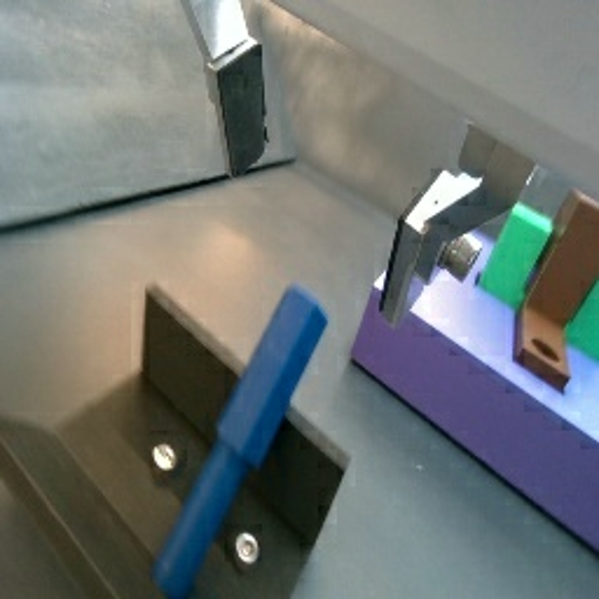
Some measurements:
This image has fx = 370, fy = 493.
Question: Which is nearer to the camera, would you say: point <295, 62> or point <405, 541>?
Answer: Point <405, 541>

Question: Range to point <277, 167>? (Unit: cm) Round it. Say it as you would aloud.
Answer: Fifty-five centimetres

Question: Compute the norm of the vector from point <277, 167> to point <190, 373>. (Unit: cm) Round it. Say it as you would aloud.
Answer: Forty-one centimetres

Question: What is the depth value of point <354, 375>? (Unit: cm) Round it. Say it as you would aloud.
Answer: Twenty-eight centimetres

